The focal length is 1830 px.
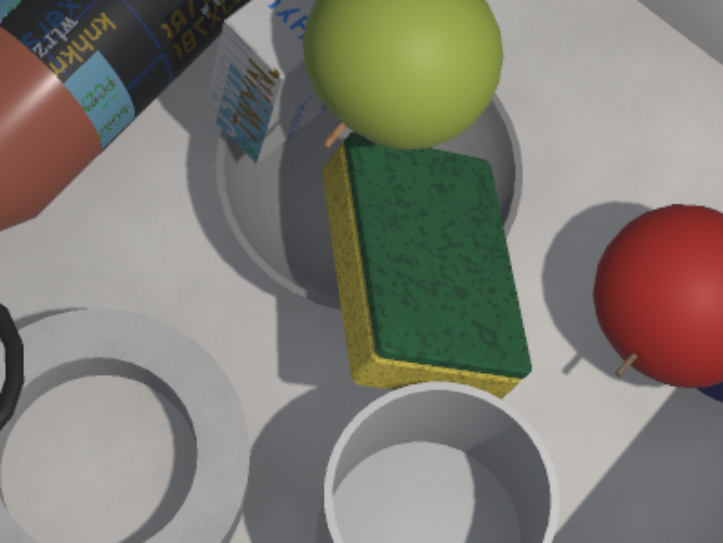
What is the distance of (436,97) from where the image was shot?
59.9 centimetres

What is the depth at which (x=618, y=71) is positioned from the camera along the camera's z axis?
0.775 m

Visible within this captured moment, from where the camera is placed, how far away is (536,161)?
0.759m

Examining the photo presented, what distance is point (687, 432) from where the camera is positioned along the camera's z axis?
0.723 meters

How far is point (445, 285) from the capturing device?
2.168 ft

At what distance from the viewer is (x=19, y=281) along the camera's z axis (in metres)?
0.728

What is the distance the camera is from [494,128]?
73.6cm

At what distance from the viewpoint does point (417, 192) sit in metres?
0.680

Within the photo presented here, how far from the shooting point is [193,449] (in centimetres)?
70.9
